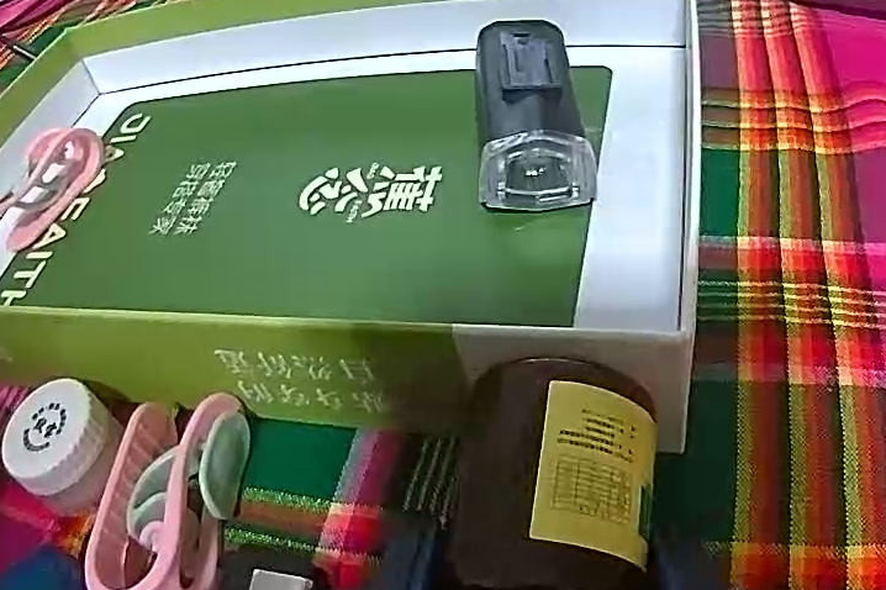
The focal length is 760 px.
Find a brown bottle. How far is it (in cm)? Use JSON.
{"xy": [549, 505], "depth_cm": 10.3}
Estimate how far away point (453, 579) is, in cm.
10.3
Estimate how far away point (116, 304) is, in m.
0.18
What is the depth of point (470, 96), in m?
0.22
